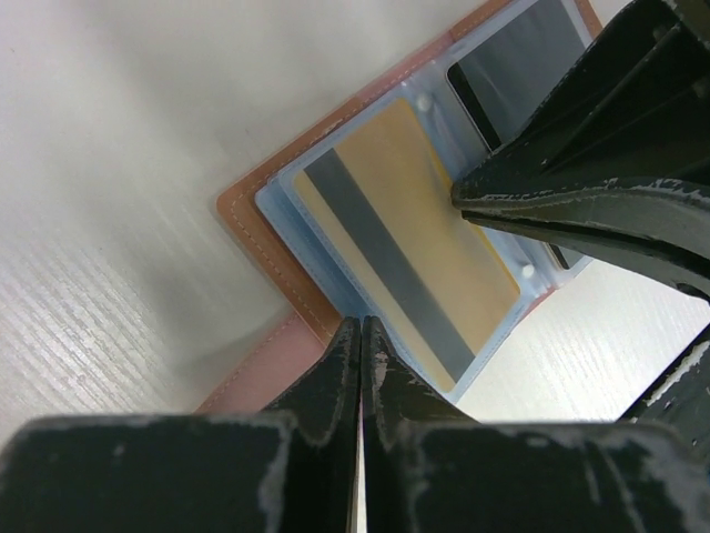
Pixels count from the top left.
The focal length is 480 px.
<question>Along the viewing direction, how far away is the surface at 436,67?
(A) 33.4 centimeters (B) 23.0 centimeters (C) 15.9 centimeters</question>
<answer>C</answer>
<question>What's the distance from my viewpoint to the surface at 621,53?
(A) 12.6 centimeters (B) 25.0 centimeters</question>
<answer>A</answer>
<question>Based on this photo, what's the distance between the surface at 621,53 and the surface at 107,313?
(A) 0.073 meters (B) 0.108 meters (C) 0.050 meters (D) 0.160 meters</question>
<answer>D</answer>
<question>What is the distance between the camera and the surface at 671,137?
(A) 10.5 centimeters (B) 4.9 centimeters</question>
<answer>A</answer>
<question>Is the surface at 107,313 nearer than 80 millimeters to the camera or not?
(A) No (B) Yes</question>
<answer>A</answer>
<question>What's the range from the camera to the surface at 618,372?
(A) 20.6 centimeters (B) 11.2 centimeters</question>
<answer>A</answer>
